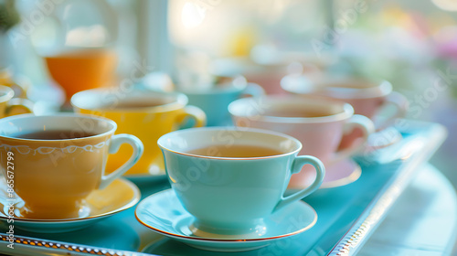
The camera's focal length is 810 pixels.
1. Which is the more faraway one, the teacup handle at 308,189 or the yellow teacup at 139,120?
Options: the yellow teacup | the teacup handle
the yellow teacup
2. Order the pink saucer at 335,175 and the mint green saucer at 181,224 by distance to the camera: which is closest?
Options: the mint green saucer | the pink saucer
the mint green saucer
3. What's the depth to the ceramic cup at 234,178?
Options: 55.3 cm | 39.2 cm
55.3 cm
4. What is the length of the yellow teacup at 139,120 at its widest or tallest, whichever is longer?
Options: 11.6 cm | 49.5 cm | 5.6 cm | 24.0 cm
11.6 cm
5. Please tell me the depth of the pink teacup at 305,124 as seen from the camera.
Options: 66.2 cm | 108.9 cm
66.2 cm
